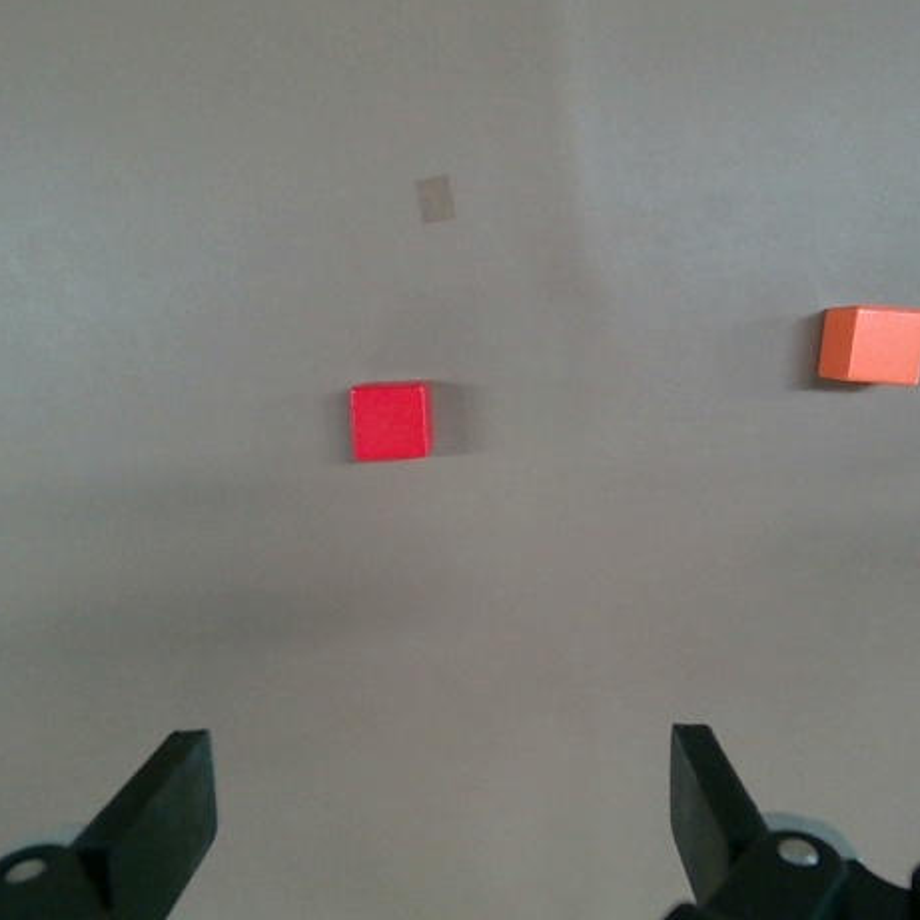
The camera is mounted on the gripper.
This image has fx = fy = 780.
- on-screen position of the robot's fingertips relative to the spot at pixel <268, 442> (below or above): Below.
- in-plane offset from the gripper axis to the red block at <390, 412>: 6 cm to the left, 6 cm up.
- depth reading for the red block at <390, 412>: 51 cm.
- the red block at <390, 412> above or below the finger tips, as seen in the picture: Above.
